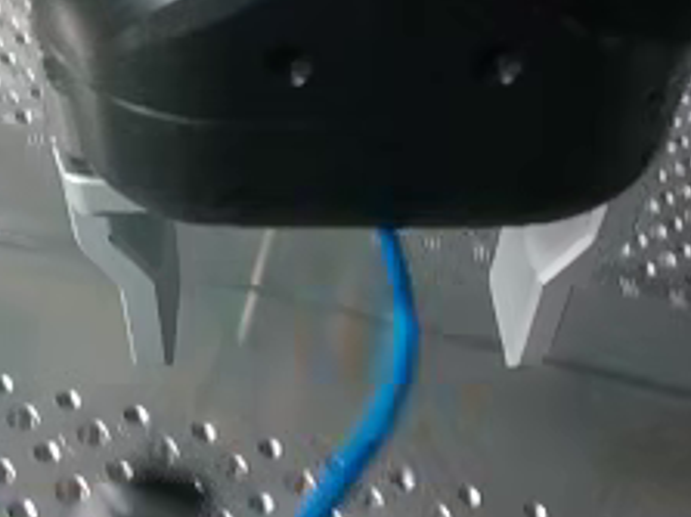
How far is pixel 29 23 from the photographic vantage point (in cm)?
42.8

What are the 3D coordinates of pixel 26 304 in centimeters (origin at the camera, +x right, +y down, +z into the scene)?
(-10.1, 1.5, 29.1)

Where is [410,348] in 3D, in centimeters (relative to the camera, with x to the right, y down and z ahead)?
(2.2, 3.1, 32.3)

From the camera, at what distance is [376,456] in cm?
28.2

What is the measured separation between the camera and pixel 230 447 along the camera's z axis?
0.883 feet

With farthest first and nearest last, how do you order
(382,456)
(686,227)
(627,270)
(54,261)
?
(686,227) > (627,270) > (54,261) > (382,456)

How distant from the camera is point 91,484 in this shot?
245 millimetres

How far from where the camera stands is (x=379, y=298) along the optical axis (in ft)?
1.11

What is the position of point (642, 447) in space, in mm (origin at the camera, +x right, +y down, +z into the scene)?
(96, 62, 314)

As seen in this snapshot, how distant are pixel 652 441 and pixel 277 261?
0.460 ft

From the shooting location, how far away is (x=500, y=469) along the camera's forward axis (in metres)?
0.29

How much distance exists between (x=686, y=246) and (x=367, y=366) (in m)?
0.18

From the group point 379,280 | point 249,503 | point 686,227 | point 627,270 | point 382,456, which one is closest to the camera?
point 249,503

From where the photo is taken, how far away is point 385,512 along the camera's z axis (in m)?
0.27

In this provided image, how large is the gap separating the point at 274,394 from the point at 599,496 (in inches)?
4.08

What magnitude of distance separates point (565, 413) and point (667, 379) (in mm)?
51

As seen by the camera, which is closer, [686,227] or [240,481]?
[240,481]

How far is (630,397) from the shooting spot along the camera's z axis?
0.33m

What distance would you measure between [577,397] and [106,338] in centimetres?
15.9

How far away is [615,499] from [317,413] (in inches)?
3.70

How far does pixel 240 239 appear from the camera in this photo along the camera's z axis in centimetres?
34.5

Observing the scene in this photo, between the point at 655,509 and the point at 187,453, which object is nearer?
the point at 187,453

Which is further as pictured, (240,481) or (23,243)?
(23,243)
